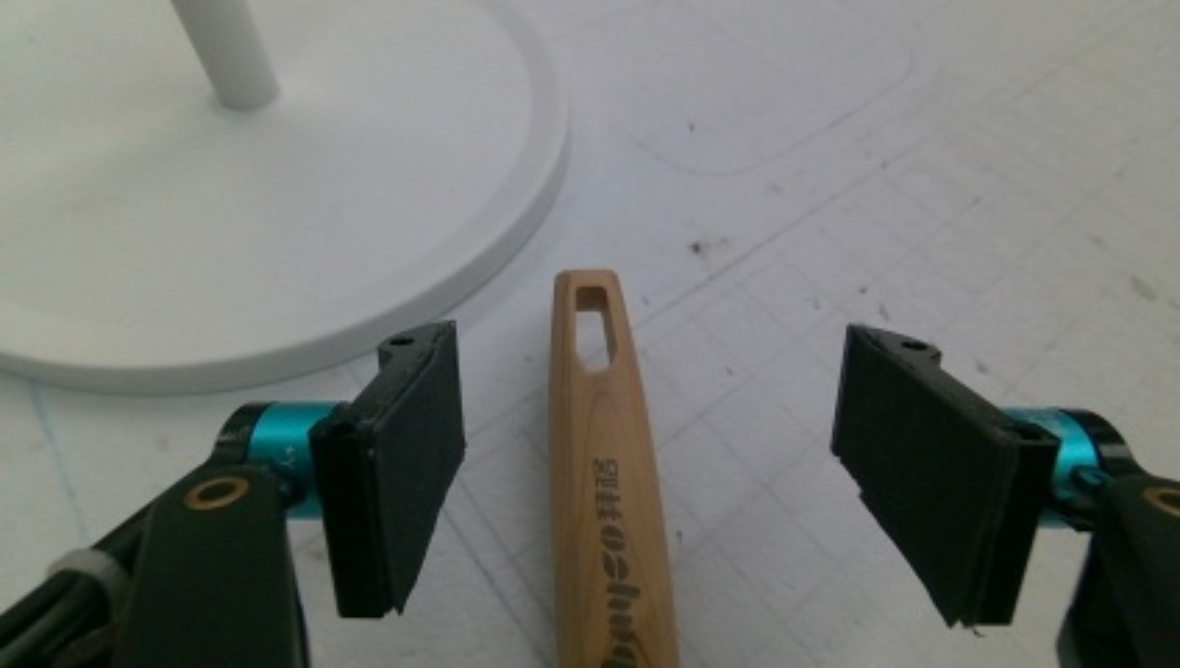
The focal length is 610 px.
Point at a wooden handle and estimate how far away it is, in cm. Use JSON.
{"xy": [616, 616], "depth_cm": 10.8}
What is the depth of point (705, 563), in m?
0.136
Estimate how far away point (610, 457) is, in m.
0.123
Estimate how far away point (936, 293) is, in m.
0.185
